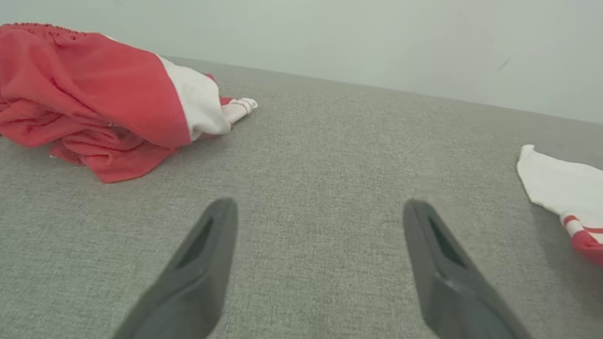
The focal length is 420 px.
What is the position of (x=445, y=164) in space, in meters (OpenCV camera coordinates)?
(0.108, -0.004, 0.308)

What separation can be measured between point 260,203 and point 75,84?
0.123 meters

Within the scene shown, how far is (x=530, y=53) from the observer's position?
0.594 metres

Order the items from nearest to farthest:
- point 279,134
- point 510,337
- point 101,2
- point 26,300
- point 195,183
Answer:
point 510,337
point 26,300
point 195,183
point 279,134
point 101,2

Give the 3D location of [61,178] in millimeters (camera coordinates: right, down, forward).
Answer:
(-150, 5, 256)

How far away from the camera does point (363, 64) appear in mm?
618

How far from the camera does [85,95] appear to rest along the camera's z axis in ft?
0.757

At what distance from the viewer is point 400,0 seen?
57.3 cm

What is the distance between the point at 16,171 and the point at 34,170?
1.2cm

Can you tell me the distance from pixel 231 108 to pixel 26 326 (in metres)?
0.203

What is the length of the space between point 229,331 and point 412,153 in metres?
0.197

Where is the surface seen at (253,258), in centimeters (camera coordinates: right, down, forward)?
(-2.5, 4.7, 21.7)

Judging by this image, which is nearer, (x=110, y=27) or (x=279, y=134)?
(x=279, y=134)

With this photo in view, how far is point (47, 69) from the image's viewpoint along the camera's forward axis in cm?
23.6

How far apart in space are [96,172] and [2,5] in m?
0.536

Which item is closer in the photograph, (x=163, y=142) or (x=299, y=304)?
(x=299, y=304)

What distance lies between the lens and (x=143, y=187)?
0.254 metres

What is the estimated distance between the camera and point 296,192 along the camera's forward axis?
262 millimetres

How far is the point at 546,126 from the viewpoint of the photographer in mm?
410

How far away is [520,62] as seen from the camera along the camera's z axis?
60.1 cm

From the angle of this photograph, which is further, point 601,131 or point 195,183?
point 601,131

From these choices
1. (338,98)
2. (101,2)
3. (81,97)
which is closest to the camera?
(81,97)

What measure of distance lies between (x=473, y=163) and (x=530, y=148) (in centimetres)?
6.9
